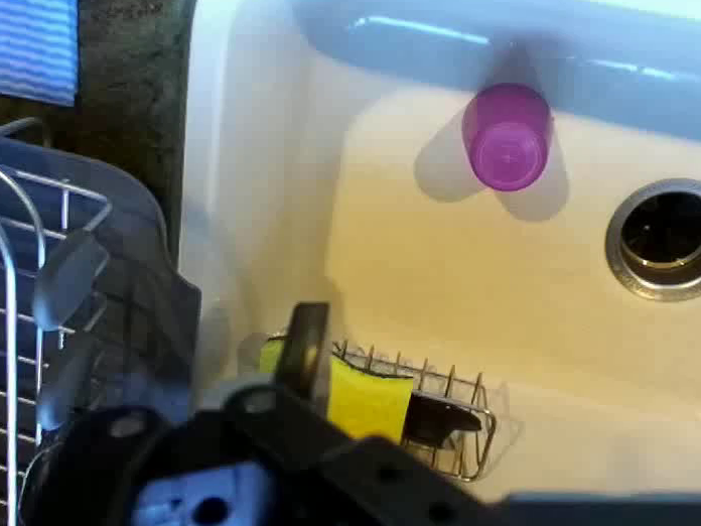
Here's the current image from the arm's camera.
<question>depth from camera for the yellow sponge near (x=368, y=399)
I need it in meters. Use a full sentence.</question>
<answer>From the viewpoint of this photo, the yellow sponge near (x=368, y=399) is 0.55m away.</answer>
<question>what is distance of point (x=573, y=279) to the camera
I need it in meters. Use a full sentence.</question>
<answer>The estimated depth of point (x=573, y=279) from the camera is 0.66m.</answer>
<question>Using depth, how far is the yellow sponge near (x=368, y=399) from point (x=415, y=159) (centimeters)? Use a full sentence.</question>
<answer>The distance of the yellow sponge near (x=368, y=399) from point (x=415, y=159) is about 22cm.</answer>
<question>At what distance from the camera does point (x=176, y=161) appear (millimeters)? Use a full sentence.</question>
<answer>The distance between the lens and point (x=176, y=161) is 462mm.</answer>
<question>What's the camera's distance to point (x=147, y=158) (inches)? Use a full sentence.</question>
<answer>The depth of point (x=147, y=158) is 18in.</answer>
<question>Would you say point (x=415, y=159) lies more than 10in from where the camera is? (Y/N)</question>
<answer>Y.</answer>
